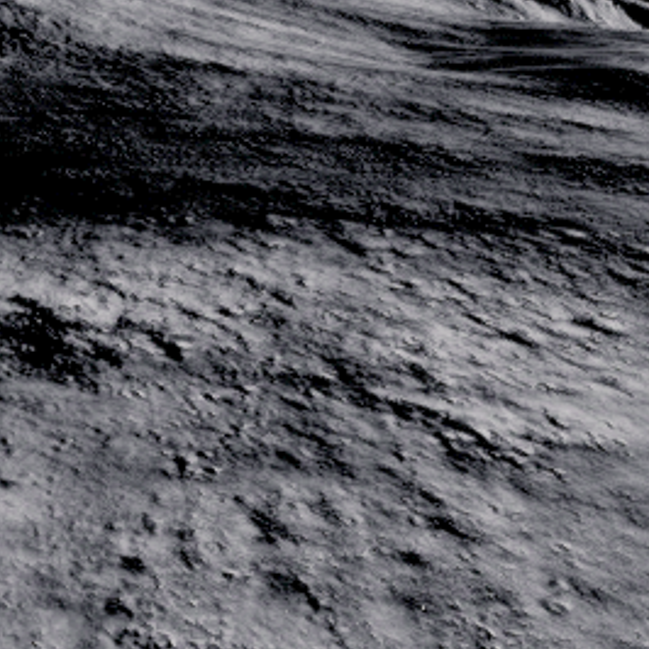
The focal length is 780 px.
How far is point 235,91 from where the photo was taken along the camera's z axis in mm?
68300

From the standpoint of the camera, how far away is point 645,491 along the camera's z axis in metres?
13.7

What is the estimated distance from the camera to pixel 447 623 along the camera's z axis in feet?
32.5

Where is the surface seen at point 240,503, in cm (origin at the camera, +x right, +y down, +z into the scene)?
(-141, 307, 1316)

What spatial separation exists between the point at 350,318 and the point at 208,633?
14.7m

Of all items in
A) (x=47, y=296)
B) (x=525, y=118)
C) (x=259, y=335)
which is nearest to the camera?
(x=259, y=335)

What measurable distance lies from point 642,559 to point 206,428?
352 inches

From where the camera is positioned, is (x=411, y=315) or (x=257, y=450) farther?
(x=411, y=315)

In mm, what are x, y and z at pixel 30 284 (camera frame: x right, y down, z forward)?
(-9512, -997, 28089)

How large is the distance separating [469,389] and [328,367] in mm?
3619

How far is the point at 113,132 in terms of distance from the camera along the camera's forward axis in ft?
176

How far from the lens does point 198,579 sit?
11.0 m

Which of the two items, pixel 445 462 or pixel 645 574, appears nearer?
pixel 645 574

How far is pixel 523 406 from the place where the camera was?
1755 cm

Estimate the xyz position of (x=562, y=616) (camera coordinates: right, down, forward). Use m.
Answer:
(3.31, 4.04, 10.04)

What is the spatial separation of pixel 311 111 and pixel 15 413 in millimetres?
48925

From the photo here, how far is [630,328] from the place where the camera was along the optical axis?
23611 mm

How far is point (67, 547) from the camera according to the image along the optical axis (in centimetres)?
1184

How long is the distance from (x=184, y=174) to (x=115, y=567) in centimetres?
3561

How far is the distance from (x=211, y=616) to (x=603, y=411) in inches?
431

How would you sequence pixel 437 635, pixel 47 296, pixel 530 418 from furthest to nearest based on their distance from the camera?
pixel 47 296 > pixel 530 418 > pixel 437 635

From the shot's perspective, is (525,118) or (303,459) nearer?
(303,459)

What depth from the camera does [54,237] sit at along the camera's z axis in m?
34.9
